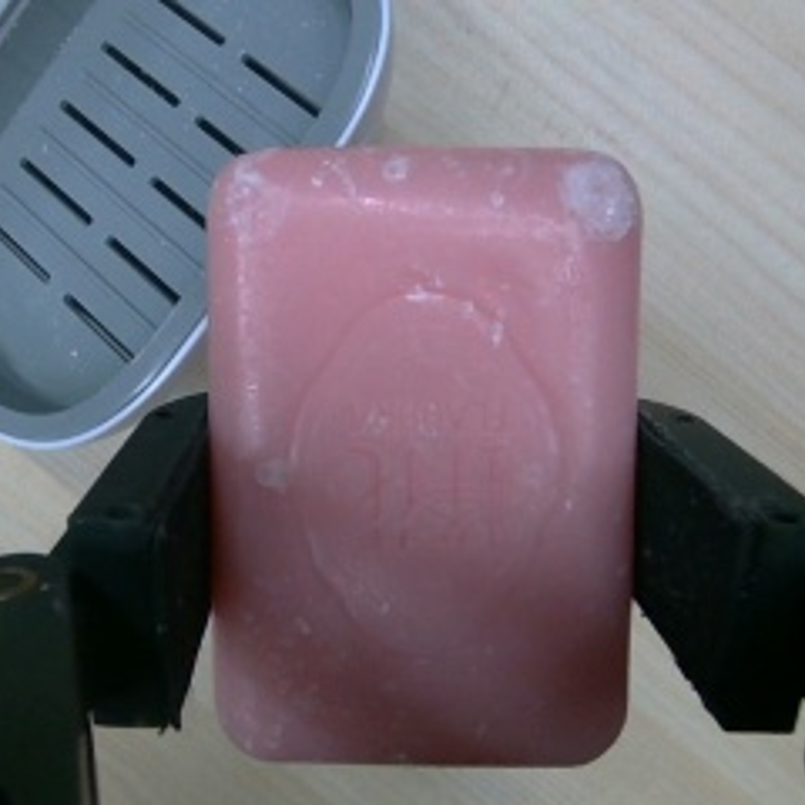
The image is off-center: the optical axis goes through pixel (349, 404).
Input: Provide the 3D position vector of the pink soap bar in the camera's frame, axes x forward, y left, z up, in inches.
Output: (3.2, -0.3, 0.6)
